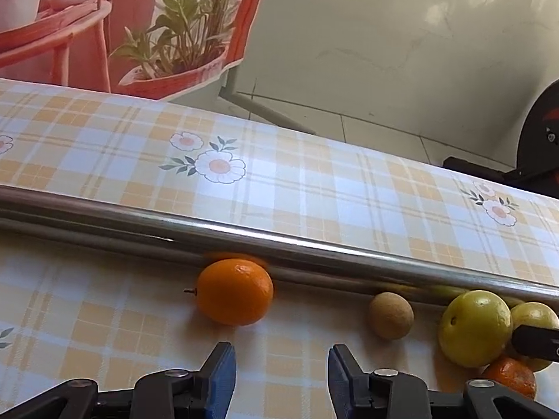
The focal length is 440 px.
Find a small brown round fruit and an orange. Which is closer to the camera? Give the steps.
Small brown round fruit: pixel (390, 315), depth ≈ 24.8 cm
Orange: pixel (233, 288), depth ≈ 22.2 cm
Comparison: 22.2 < 24.8
Closer: orange
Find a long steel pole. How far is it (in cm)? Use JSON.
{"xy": [27, 211], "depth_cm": 22.7}
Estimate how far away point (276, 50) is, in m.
1.21
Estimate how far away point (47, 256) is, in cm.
23.5
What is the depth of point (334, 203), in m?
0.33
